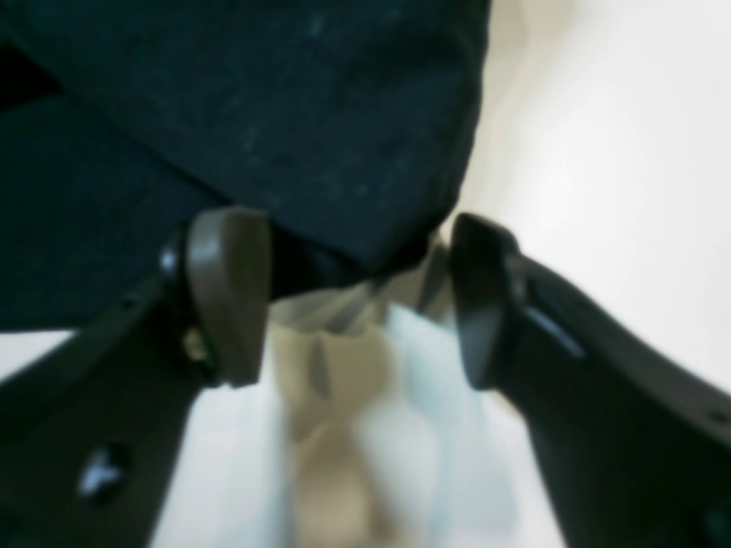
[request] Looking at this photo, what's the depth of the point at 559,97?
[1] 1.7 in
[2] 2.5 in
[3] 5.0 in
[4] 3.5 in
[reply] 3
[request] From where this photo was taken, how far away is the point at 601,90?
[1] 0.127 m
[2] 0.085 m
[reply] 1
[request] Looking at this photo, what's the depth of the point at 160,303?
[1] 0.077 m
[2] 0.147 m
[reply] 1
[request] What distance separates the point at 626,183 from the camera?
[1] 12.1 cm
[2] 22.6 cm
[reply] 1
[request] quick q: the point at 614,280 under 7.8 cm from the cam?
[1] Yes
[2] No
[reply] 2
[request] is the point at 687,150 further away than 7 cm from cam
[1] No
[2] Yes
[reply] 2
